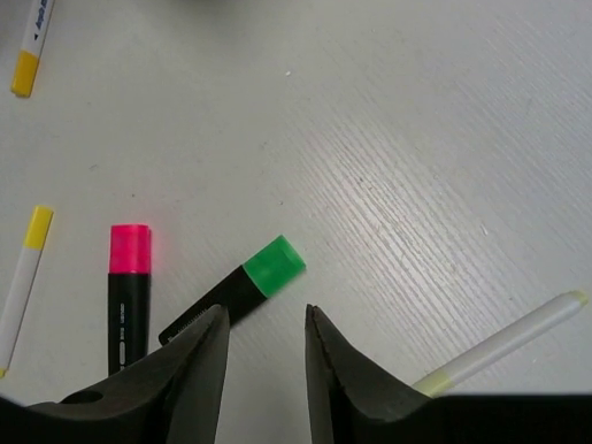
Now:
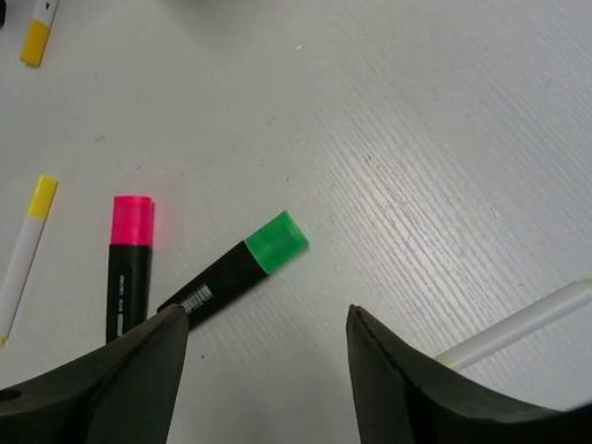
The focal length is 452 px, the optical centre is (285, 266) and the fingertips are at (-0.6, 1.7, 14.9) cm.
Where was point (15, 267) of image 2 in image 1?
[13, 298]
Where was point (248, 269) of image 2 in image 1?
[246, 293]
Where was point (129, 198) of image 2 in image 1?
[126, 227]
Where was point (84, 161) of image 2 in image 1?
[79, 190]
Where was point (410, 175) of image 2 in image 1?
[401, 196]
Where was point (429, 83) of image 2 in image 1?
[415, 105]
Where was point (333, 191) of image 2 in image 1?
[328, 213]
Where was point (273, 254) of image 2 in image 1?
[270, 278]
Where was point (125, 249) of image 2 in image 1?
[125, 277]
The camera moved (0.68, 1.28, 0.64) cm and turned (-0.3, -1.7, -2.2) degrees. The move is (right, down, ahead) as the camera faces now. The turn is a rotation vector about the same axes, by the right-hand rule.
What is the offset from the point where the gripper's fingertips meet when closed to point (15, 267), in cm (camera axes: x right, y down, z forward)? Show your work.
Same point in image 1: (13, 298)
Lens distortion: small
With the camera's turn undone = (13, 298) rotated by (0.3, 1.7, 2.2) degrees = (30, 285)
Shift in y = 285 − 267 = 18 px
Pixels from centre = 285 − 266 = 19 px
Depth = (focal length × move down − pixels from centre × move ahead) ÷ shift = (452 × 1.28 − 19 × 0.64) ÷ 18 = (578.56 − 12.16) ÷ 18 = 566.4 ÷ 18 = 31.5 cm
Right of the camera ≈ -19.0 cm
Down from the camera ≈ 0.0 cm
From the fingertips = (right, down, depth) − fingertips = (-19.0, 0.0, 31.5) − (-0.6, 1.7, 14.9) = (-18.4, -1.7, 16.6) cm
Is that point where the fingertips would close? no
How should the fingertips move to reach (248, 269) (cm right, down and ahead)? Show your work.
Same point in image 1: (246, 293)
Lens distortion: small
With the camera's turn undone = (246, 293) rotated by (0.3, 1.7, 2.2) degrees = (259, 289)
Shift in y = 289 − 269 = 20 px
Pixels from centre = 289 − 266 = 23 px
Depth = (focal length × move down − pixels from centre × move ahead) ÷ shift = (452 × 1.28 − 23 × 0.64) ÷ 20 = (578.56 − 14.72) ÷ 20 = 563.84 ÷ 20 = 28.2 cm
Right of the camera = (x − centre x) × depth ÷ focal length = (248 − 285) × 28.2 ÷ 452 = -2.3 cm
Down from the camera = (y − centre y) × depth ÷ focal length = (269 − 266) × 28.2 ÷ 452 = 0.2 cm
From the fingertips = (right, down, depth) − fingertips = (-2.3, 0.2, 28.2) − (-0.6, 1.7, 14.9) = (-1.7, -1.5, 13.3) cm
Is that point where the fingertips would close? no
